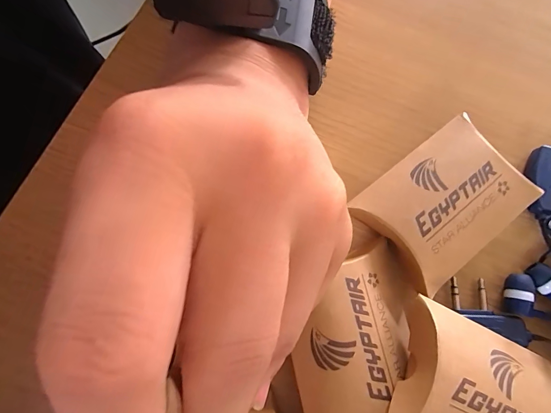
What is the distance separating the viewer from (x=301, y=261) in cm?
8.1

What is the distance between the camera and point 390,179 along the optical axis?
0.157 metres

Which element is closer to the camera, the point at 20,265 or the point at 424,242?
the point at 424,242

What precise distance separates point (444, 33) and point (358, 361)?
0.183 m

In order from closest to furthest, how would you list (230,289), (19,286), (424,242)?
(230,289) → (424,242) → (19,286)

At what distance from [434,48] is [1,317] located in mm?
257

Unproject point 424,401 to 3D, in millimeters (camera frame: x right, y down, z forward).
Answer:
(53, 69, 116)

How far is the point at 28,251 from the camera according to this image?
0.168 m

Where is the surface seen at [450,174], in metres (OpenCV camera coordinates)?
(0.080, -0.014, 0.150)

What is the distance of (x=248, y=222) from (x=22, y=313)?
152mm

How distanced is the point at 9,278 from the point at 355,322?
15.7 centimetres

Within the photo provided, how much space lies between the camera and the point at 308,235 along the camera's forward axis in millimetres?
78

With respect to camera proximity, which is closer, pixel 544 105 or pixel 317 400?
pixel 317 400

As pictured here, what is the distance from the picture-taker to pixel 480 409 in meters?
0.117

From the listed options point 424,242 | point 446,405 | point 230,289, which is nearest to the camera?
point 230,289

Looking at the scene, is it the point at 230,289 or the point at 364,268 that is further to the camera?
the point at 364,268

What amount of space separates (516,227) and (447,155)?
54 millimetres

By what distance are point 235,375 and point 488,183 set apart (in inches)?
5.43

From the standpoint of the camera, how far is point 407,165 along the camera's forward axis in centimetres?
15.9

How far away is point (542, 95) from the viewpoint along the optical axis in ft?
0.587

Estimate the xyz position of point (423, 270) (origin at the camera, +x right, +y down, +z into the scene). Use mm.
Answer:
(63, 27, 140)

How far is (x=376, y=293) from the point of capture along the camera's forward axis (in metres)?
0.142

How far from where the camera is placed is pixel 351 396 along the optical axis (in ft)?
0.418
